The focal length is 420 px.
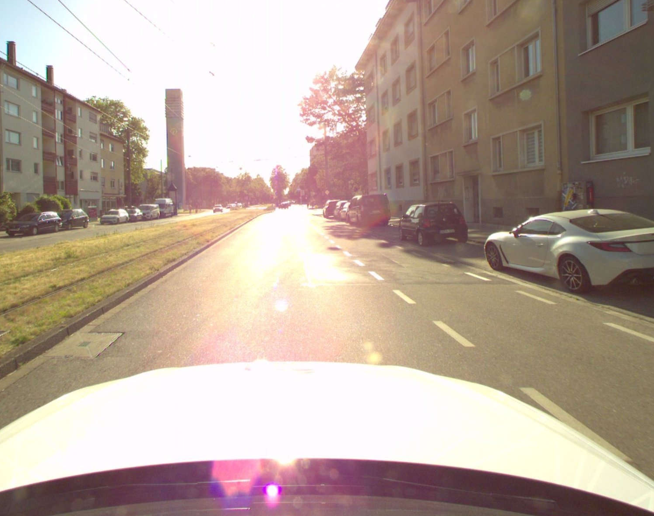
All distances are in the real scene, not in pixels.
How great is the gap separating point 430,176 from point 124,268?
2054 centimetres

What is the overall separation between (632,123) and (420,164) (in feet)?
52.7

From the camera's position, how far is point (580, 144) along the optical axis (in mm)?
13284

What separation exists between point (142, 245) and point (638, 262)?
13025 millimetres

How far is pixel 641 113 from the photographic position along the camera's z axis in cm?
1170

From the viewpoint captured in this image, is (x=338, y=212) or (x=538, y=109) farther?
(x=338, y=212)

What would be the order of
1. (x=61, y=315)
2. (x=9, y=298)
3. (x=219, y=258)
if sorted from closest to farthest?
1. (x=61, y=315)
2. (x=9, y=298)
3. (x=219, y=258)

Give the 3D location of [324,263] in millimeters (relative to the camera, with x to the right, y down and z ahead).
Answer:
(-139, 100, 11428)

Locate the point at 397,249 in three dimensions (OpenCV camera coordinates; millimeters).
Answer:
(2252, -323, 14624)

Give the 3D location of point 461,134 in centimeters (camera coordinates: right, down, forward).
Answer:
(648, -610, 2134)

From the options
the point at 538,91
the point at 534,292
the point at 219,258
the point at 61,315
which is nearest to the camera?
the point at 61,315

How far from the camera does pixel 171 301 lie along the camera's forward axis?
6689mm

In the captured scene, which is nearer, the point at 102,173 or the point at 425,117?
the point at 425,117

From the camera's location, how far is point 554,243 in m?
8.18

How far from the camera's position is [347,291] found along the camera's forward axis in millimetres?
7742

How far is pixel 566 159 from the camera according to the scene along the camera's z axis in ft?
46.5

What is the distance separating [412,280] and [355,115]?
5159 cm

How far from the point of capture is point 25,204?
112 feet

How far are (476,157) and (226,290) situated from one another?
626 inches

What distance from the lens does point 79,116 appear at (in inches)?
1966

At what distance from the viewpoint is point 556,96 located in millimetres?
14267

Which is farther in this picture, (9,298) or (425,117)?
(425,117)

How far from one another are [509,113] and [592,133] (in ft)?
14.4
